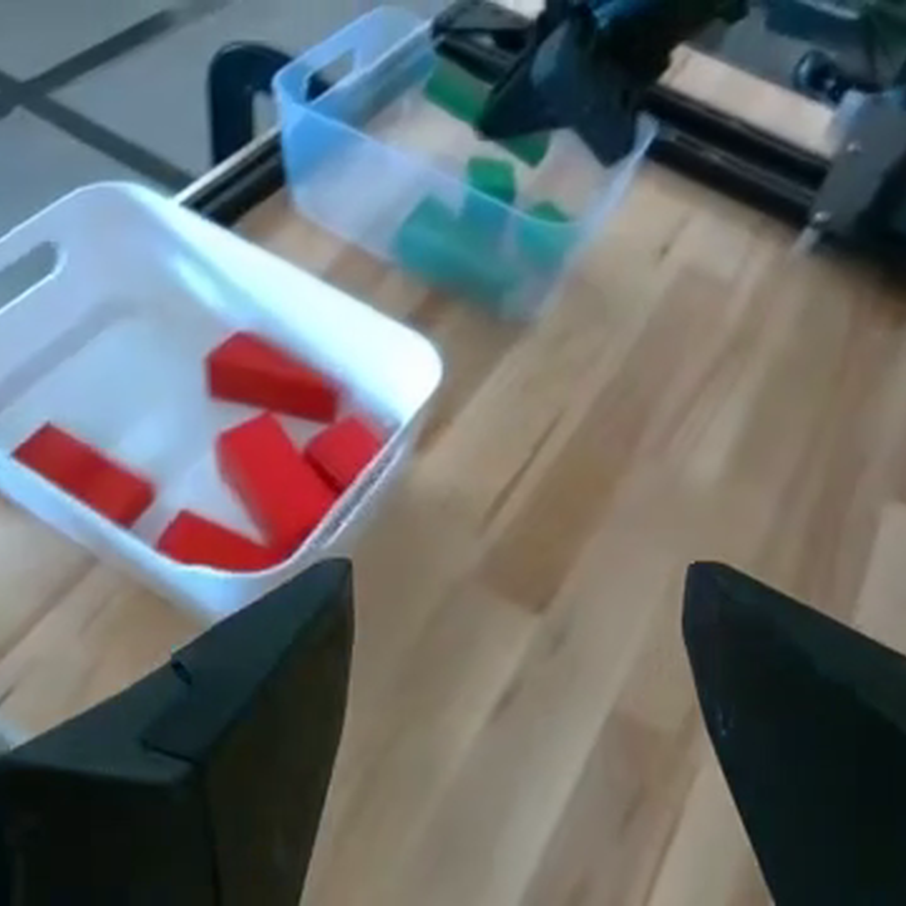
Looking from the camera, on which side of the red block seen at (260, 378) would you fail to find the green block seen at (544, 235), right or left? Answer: Left.
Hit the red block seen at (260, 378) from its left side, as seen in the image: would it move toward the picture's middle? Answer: Yes.
